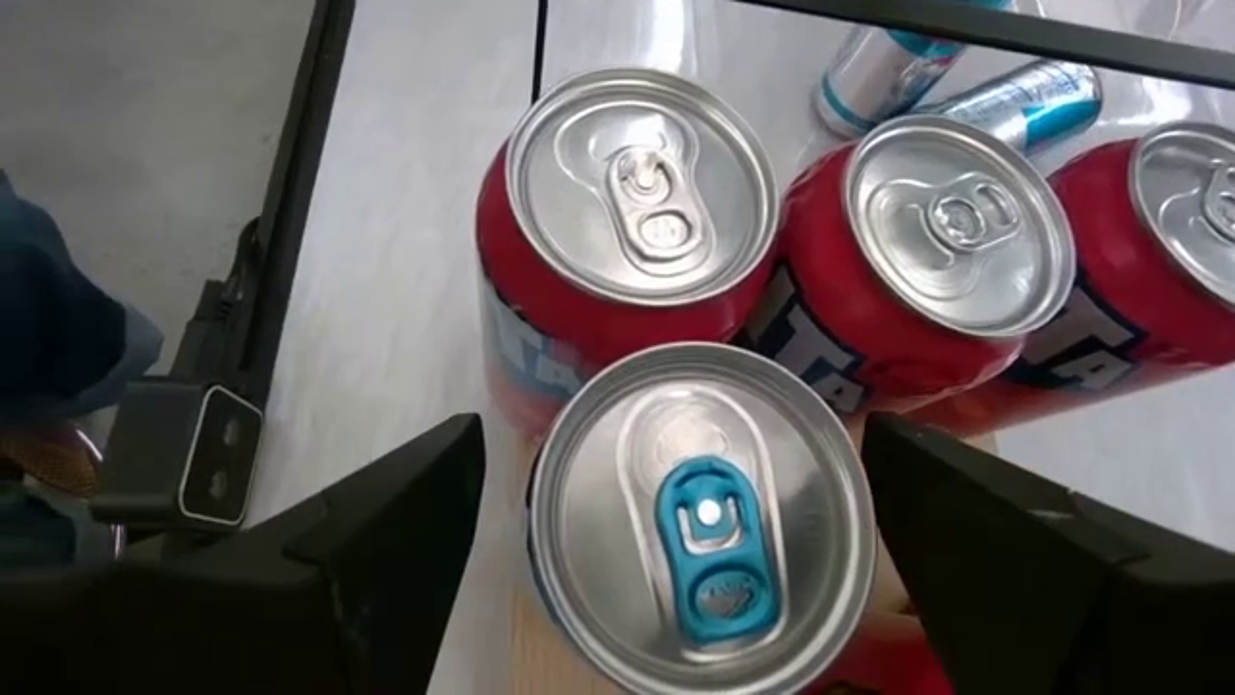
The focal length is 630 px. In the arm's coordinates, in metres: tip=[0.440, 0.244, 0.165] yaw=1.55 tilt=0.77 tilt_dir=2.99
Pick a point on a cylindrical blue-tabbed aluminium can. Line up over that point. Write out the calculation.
Cylindrical blue-tabbed aluminium can: at (699, 506)
Going straight down, the gripper lands at: (672, 453)
Error right in the image: about 0.001 m
Error up in the image: about -0.011 m
Image right, in the arm's axes = (cos(yaw), sin(yaw)) = (cos(1.55), sin(1.55)) = (0.021, 1.000)
Image up, in the arm's axes = (-sin(yaw), cos(yaw)) = (-1.000, 0.021)
Move = error right * image right + error up * image up = 0.001 * (0.021, 1.000) + (-0.011) * (-1.000, 0.021) = (0.011, 0.001) m
Target = tip + move = (0.440, 0.244) + (0.011, 0.001) = (0.451, 0.245) m
Length of the move = sqrt(0.011^2 + 0.001^2) = 0.011 m
Lined up already (within 0.02 m)? 0.011 < 0.02, so yes
